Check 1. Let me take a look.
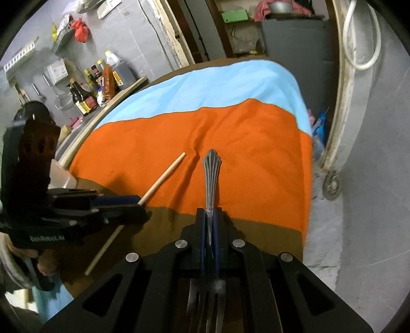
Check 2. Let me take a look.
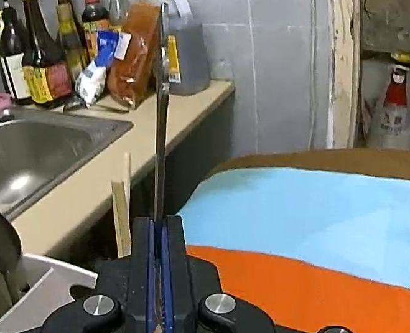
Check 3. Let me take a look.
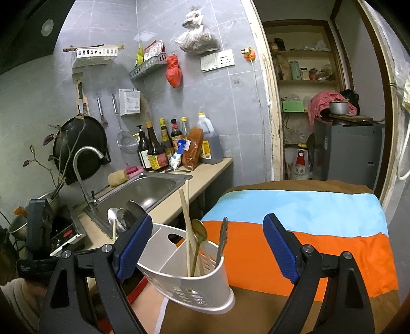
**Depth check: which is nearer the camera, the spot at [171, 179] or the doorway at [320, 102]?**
spot at [171, 179]

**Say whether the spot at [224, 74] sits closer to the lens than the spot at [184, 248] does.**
No

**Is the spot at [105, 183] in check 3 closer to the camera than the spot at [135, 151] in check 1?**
No

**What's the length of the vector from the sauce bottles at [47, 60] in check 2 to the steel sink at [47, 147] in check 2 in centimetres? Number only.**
17.9

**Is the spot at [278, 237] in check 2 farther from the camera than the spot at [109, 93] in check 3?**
No

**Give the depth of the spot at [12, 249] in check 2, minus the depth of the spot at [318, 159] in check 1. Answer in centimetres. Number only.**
-62.6

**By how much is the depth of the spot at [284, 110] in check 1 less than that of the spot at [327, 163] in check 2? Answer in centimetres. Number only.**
28.6

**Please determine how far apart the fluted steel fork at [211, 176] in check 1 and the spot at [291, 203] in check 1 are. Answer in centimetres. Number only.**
7.5

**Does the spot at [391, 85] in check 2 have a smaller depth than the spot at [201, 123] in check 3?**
No

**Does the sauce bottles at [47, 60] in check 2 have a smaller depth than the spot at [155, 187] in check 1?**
No

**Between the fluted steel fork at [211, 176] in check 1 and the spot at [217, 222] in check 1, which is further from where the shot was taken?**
fluted steel fork at [211, 176] in check 1

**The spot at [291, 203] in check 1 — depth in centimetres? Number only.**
11.9

